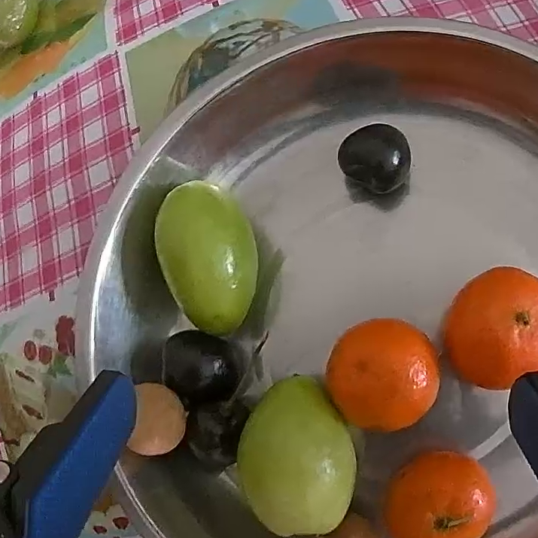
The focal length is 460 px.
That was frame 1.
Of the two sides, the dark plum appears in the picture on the right.
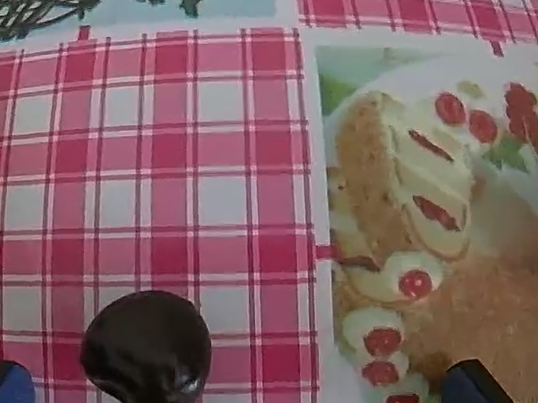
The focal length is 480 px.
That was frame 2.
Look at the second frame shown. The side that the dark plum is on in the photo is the left.
